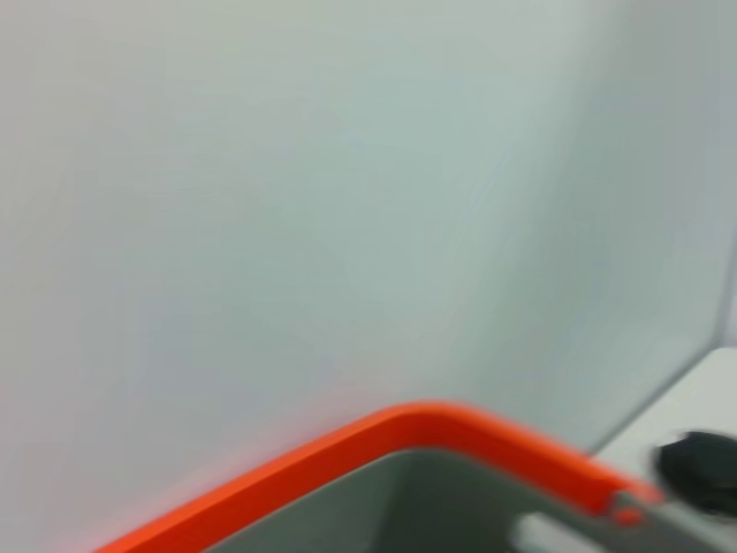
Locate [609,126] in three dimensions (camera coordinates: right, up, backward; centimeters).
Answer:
(16.9, 10.5, -48.1)

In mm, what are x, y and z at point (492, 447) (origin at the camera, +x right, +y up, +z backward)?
(68, -87, -367)

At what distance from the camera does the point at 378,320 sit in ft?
1.225

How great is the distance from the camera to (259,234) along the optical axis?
0.997ft

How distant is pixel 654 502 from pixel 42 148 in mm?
284

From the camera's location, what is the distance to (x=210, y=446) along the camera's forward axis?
0.320m

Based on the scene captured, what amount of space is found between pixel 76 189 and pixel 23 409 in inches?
3.27

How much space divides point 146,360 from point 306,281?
8.2 cm

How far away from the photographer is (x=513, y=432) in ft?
1.184

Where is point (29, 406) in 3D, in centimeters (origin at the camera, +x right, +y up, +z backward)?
(-12.1, -4.6, -25.8)

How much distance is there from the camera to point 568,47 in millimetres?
419

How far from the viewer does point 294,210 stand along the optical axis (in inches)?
12.31

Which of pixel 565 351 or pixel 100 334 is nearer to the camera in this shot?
pixel 100 334

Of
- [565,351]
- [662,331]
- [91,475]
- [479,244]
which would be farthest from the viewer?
[662,331]

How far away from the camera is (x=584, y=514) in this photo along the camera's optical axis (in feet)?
1.111

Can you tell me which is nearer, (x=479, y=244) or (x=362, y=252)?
(x=362, y=252)

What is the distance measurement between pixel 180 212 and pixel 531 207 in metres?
0.246

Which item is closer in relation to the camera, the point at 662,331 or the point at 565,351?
the point at 565,351

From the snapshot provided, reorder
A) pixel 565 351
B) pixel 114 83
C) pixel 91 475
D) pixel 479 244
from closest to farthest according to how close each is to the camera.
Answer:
pixel 114 83 → pixel 91 475 → pixel 479 244 → pixel 565 351

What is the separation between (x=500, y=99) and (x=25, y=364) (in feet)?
0.895

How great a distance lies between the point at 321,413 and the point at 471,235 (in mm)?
136

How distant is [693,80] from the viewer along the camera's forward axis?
548mm

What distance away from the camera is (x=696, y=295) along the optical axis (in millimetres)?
689
